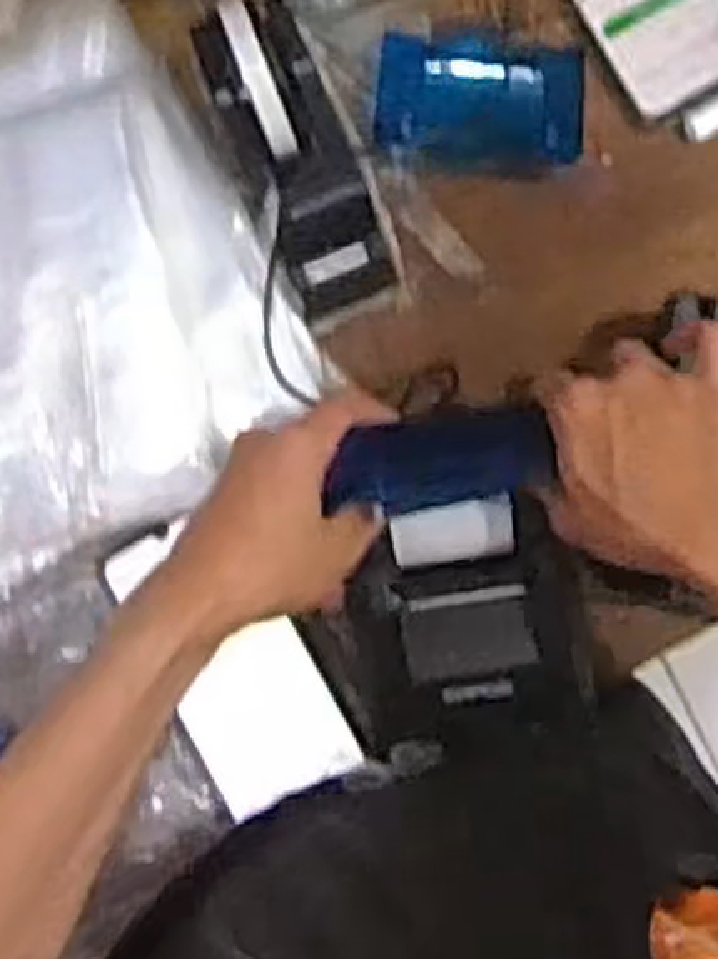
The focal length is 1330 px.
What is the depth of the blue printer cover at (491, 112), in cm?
72.3
